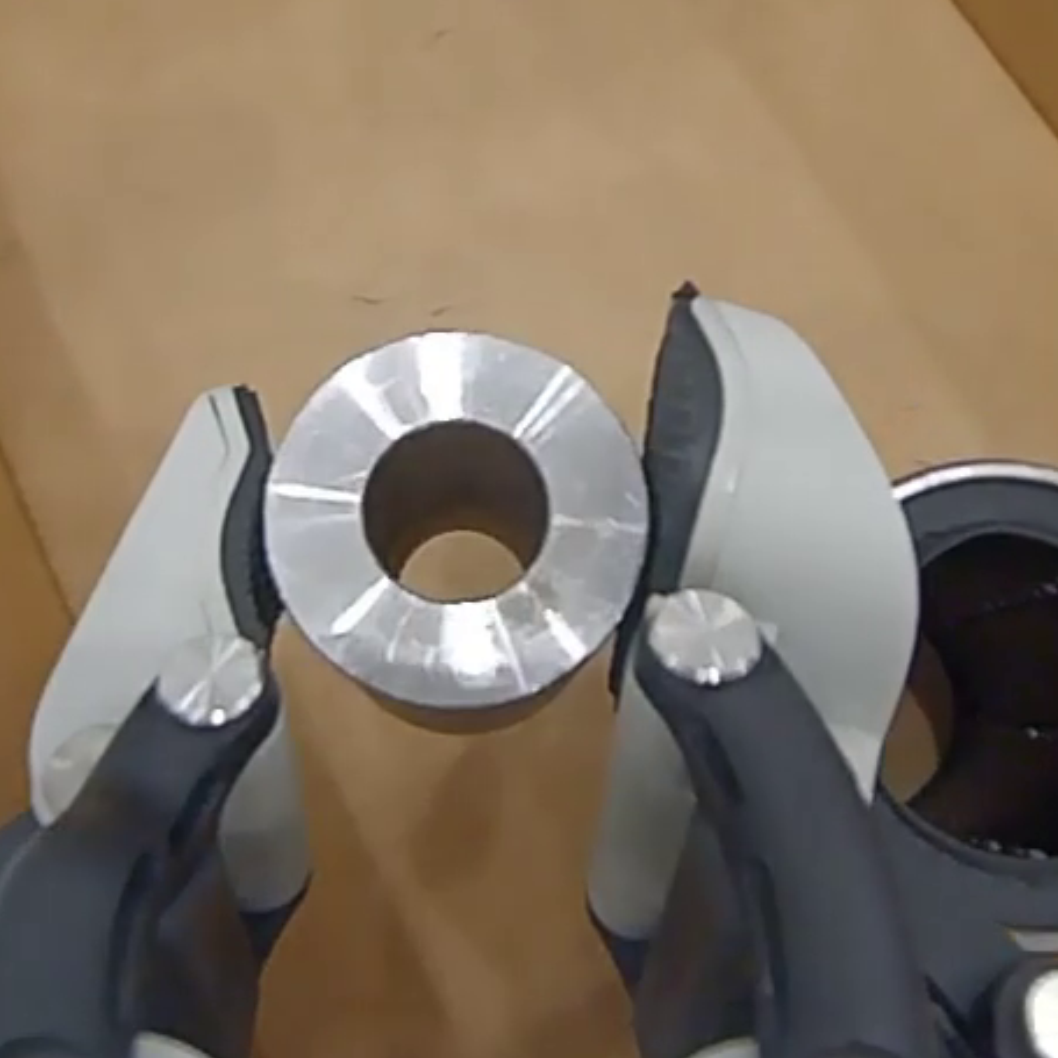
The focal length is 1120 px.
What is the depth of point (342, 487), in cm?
10.9
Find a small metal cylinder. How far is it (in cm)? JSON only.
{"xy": [340, 529], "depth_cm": 10.8}
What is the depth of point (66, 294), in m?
0.207
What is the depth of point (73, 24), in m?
0.222
